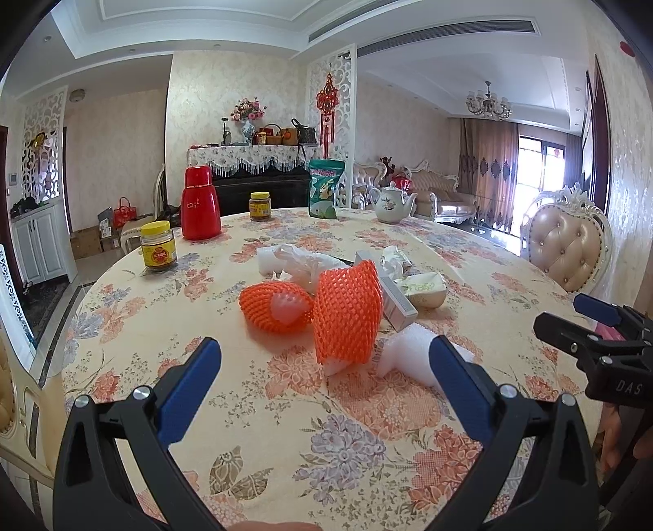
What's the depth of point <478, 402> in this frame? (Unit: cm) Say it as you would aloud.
seven centimetres

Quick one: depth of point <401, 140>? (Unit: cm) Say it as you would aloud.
four hundred nine centimetres

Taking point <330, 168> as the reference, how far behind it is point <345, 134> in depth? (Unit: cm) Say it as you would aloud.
one hundred fifty-three centimetres

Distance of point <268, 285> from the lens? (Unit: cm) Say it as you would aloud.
thirty-two centimetres

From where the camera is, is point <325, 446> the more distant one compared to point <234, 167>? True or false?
false

